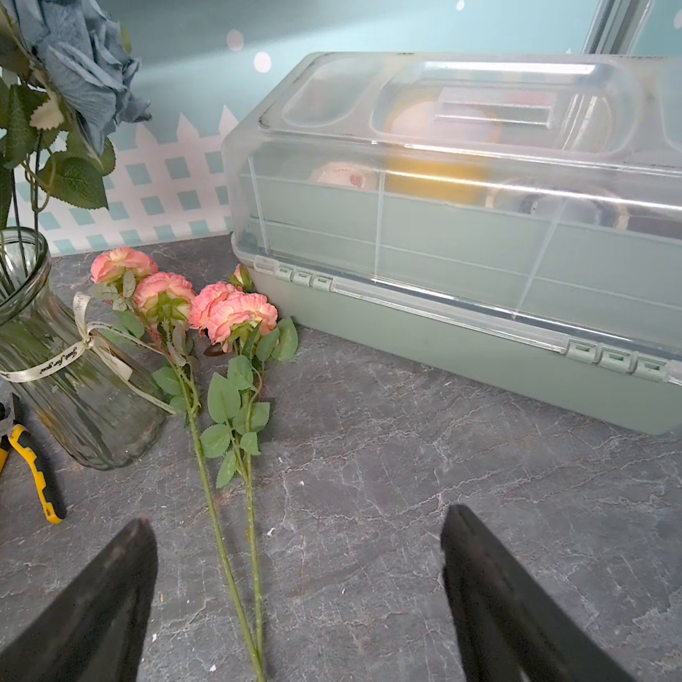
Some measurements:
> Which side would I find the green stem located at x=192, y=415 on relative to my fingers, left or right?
Left
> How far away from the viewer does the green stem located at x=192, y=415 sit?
15.8 inches
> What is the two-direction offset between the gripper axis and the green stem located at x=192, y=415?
4.2 inches left and 6.5 inches down
